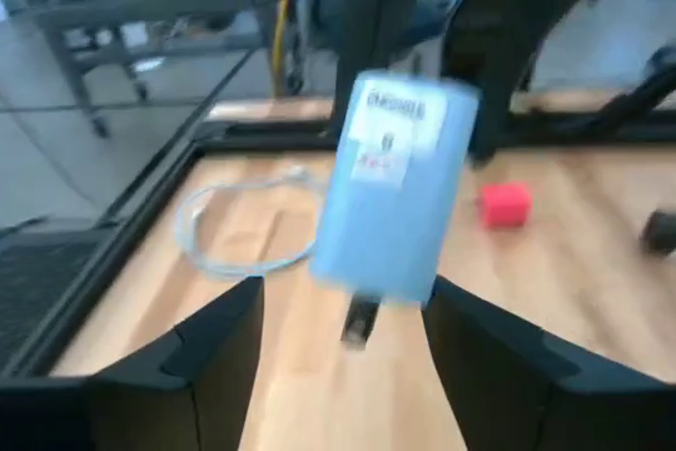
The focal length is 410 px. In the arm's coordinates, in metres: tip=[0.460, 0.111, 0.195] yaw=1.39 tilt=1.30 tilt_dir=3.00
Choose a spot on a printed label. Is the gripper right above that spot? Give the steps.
Printed label: at (387, 123)
Going straight down, the gripper lands at: (346, 300)
Error right in the image ≈ 0.015 m
Error up in the image ≈ 0.017 m
Image right, in the arm's axes = (cos(yaw), sin(yaw)) = (cos(1.39), sin(1.39)) = (0.180, 0.984)
Image up, in the arm's axes = (-sin(yaw), cos(yaw)) = (-0.984, 0.180)
Move = error right × image right + error up × image up = 0.015 × (0.180, 0.984) + 0.017 × (-0.984, 0.180) = (-0.014, 0.018) m
New position = tip + move = (0.460, 0.111) + (-0.014, 0.018) = (0.446, 0.129) m
Length of the move = √((-0.014)² + 0.018²) = 0.023 m
Lined up (within 0.02 m)? 0.023 ≥ 0.02, so no
